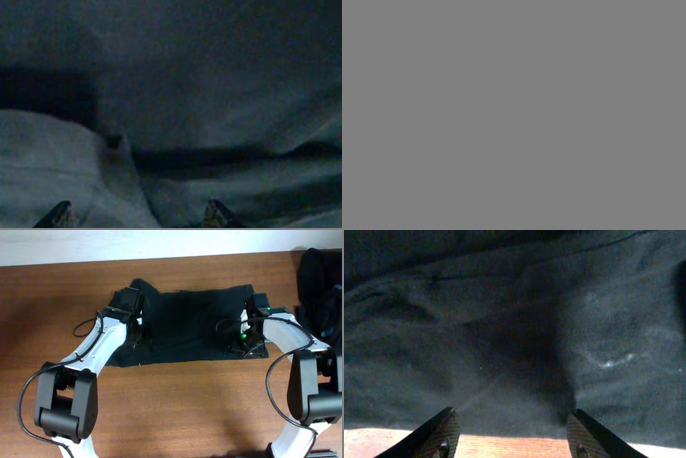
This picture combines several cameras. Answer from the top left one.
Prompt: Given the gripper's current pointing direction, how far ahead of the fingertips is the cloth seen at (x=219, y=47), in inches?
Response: approximately 3 in

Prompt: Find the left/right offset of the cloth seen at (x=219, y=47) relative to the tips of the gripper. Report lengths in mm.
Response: right 35 mm

